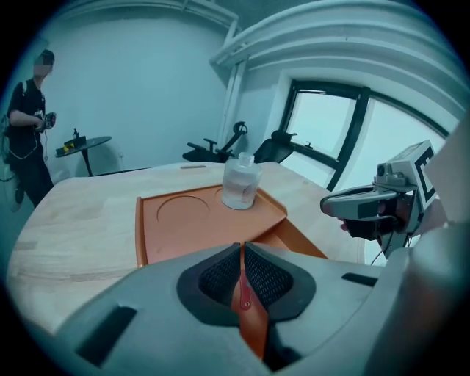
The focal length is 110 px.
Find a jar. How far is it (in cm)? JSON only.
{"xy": [240, 183], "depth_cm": 17.0}
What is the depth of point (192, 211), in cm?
16.7
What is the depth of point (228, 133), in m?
1.666
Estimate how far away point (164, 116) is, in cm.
134.4
